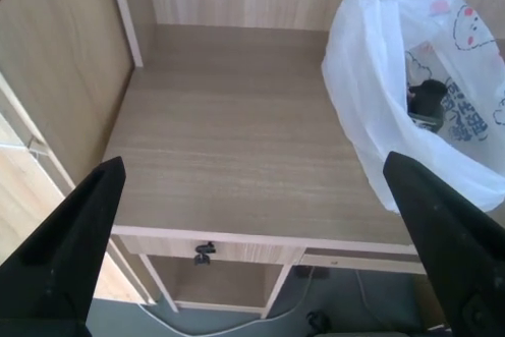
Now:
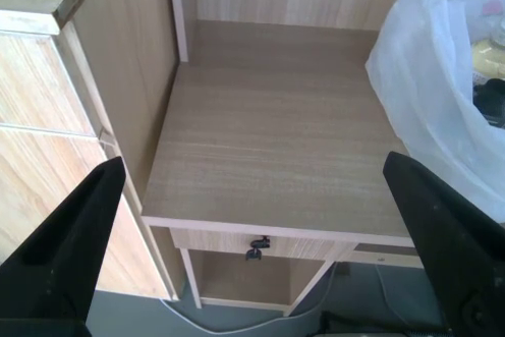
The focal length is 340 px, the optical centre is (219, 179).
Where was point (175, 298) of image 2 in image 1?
[152, 302]
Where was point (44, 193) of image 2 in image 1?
out of view
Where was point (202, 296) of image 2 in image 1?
[176, 300]
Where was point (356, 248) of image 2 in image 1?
[307, 252]
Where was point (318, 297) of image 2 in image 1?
[296, 299]
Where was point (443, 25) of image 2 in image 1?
[376, 27]
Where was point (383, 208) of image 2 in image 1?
[327, 211]
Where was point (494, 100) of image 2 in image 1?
[430, 101]
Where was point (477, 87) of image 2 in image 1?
[414, 88]
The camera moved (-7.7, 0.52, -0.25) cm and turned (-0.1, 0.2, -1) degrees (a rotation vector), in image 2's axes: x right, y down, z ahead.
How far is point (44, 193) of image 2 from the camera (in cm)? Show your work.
In image 1: out of view, so can't triangulate
Depth ≈ 49.9 cm
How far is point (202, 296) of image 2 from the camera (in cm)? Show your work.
In image 1: (176, 300)
Lens distortion: small
Without the rotation = (176, 300) rotated by (0.1, -0.2, 1) degrees = (173, 299)
Disparity in x = 173 − 202 = -29 px
Pixels from centre = 173 − 219 = -46 px
Depth = (focal length × move right − pixels from centre × move ahead) ÷ disparity = (340 × (-7.7) − (-46) × (-0.25)) ÷ (-29) = (-2618 − 11.5) ÷ (-29) = -2629.5 ÷ (-29) = 90.7 cm
